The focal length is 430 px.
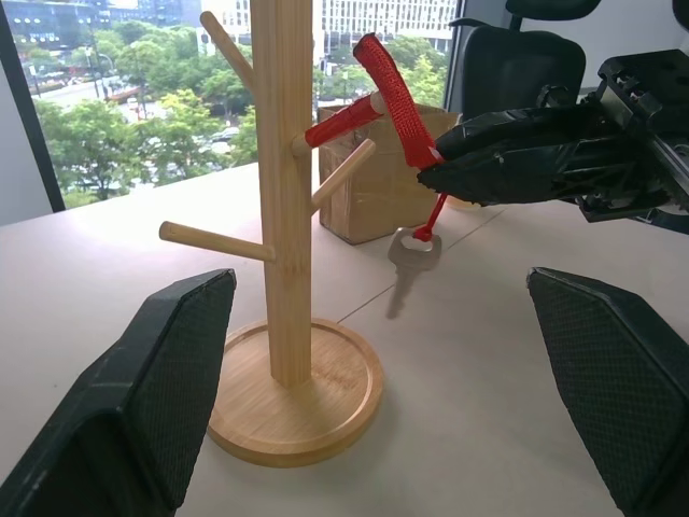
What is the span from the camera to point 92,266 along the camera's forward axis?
16.61 inches

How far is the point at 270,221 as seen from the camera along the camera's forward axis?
8.97 inches

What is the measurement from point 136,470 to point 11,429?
261mm

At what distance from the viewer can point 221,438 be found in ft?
0.80

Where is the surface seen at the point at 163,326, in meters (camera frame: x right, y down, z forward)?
(-0.029, 0.011, 0.068)

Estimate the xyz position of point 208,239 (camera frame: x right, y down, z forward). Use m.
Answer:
(-0.067, -0.010, 0.209)

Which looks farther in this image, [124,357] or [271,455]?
[271,455]

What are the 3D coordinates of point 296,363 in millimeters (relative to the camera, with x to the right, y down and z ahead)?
(-32, 68, 279)

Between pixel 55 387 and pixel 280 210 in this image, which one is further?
pixel 55 387

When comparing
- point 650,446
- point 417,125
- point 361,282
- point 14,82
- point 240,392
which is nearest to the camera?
point 650,446

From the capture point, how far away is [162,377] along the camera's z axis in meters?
0.06

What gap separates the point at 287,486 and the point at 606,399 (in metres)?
0.20

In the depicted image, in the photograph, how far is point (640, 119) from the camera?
0.16 metres

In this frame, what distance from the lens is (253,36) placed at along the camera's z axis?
186 millimetres

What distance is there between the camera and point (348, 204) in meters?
0.48

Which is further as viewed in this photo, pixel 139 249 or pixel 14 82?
pixel 14 82

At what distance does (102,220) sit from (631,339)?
58.2 centimetres

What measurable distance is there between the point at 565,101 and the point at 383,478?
0.21m

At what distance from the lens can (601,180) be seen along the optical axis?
0.17 meters

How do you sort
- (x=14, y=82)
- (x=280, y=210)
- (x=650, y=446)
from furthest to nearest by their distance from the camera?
(x=14, y=82) > (x=280, y=210) > (x=650, y=446)

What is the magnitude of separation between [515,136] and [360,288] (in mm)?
258

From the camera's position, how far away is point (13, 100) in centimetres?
67.8

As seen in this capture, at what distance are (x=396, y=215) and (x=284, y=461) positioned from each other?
0.34m
